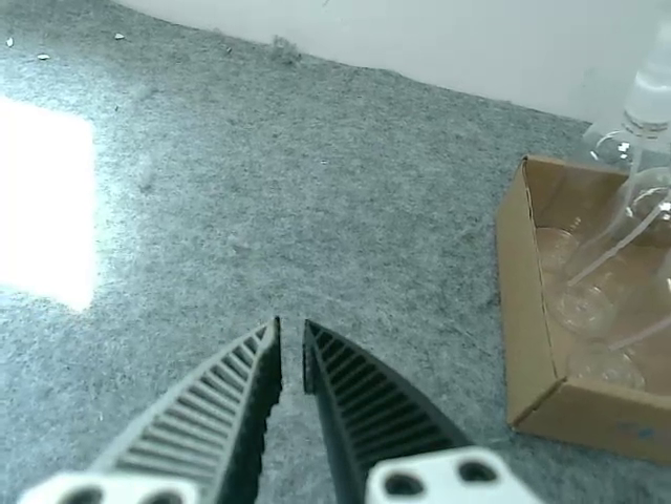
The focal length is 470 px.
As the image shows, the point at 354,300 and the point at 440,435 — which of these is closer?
the point at 440,435

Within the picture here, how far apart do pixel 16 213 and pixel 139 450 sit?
1.104ft

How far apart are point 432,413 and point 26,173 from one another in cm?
40.0

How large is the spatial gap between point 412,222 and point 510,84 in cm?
22.3

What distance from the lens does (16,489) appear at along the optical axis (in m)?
0.22

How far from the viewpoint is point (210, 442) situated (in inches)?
3.35

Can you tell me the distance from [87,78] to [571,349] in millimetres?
501

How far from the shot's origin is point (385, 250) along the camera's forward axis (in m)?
0.34

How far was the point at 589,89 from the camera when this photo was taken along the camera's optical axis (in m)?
0.46

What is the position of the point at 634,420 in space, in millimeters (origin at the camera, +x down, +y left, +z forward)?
(77, -139, 219)

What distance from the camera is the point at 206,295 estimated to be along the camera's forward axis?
30.5cm

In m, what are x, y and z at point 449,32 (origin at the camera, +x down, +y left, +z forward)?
(-0.219, -0.112, 0.468)

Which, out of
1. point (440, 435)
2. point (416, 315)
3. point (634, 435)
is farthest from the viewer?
point (416, 315)

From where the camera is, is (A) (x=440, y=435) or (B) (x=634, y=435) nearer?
(A) (x=440, y=435)

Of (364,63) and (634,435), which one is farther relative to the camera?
(364,63)

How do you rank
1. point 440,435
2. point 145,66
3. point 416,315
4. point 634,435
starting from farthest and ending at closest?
point 145,66 → point 416,315 → point 634,435 → point 440,435

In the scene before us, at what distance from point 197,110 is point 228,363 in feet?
1.29

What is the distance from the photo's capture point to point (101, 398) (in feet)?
0.84

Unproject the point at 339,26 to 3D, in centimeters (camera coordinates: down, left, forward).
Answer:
(-24.2, -0.4, 50.5)

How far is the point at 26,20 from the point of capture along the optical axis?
0.57m

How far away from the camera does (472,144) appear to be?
0.44 m

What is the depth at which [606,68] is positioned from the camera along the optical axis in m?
0.44

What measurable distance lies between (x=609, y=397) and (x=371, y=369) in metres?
0.15
